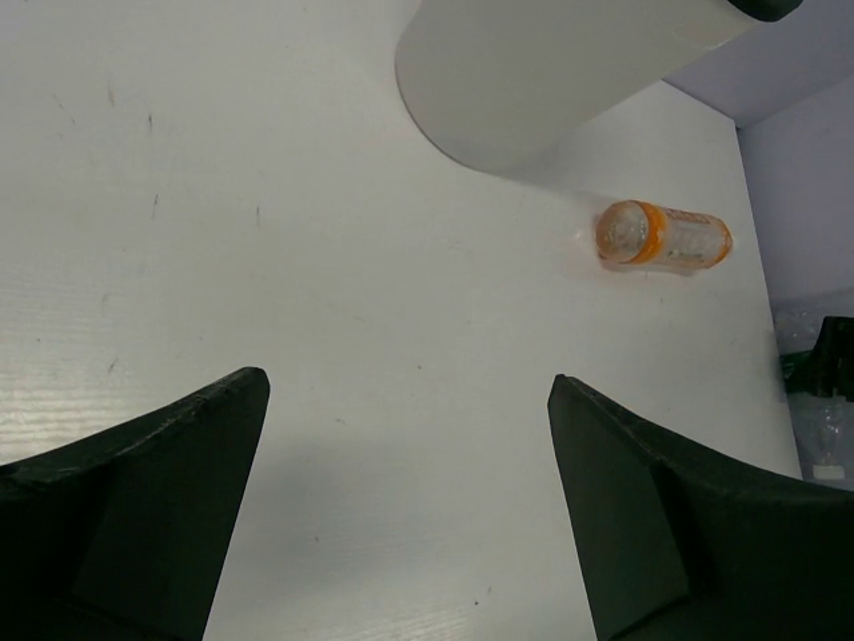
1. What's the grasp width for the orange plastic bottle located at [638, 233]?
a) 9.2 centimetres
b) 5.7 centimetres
b)
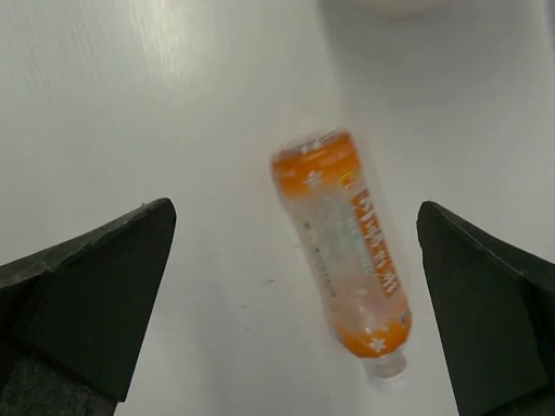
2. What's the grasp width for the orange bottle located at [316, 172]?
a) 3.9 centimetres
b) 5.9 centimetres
b)
